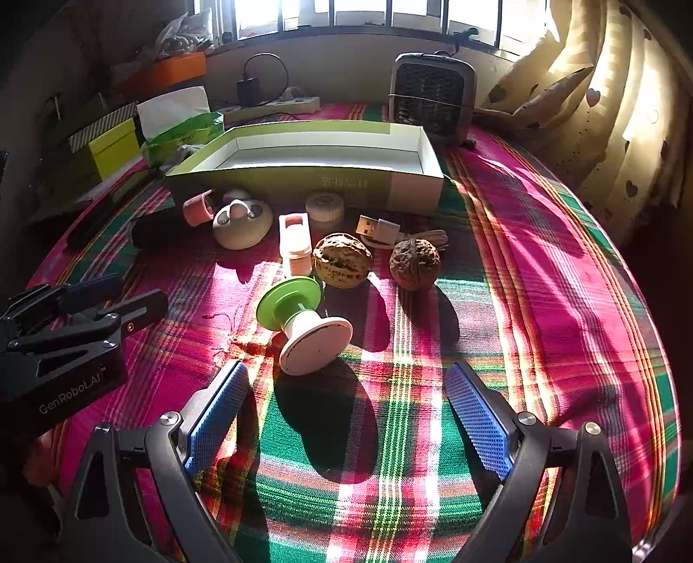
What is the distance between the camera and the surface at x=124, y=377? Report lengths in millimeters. About 79 mm.
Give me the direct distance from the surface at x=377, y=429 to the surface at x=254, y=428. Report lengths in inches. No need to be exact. 2 in or so.
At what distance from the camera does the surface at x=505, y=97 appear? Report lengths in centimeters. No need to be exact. Approximately 39 cm.
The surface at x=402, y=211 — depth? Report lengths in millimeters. It's roughly 195 mm from the lens.
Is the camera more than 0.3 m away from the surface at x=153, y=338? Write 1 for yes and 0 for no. 0
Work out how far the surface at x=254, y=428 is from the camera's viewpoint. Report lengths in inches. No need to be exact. 4 in from the camera.
